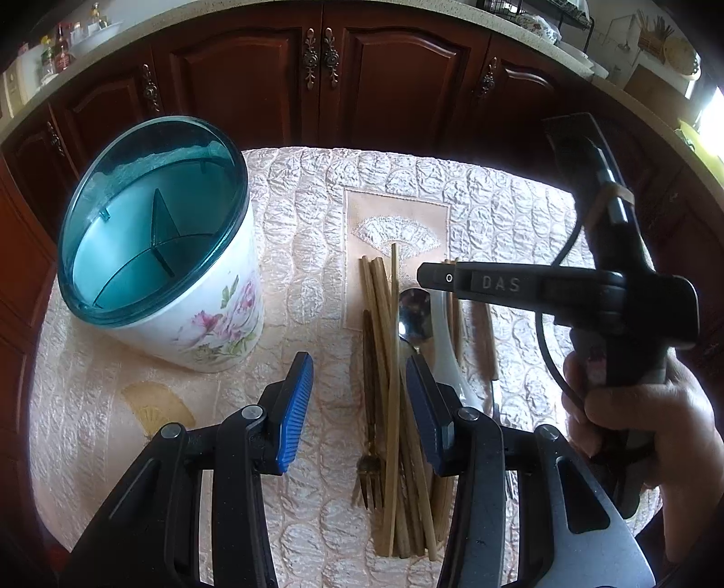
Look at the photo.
Range to the metal spoon @ (414,311)?
A. 9.6 cm
B. 20.6 cm
Answer: B
If you measured from the camera, how much farther would the dark wooden cabinets @ (254,76) be than the dark-handled fork @ (369,471)?
A. 29.6 cm
B. 20.6 cm
C. 42.6 cm
Answer: A
If I'm looking through this camera, how far away is the spot at pixel (216,107)?
A. 49.1 cm
B. 27.0 cm
C. 89.3 cm
Answer: A
Which is closer: the white utensil holder @ (180,289), the spot at pixel (352,361)?
A. the spot at pixel (352,361)
B. the white utensil holder @ (180,289)
Answer: B
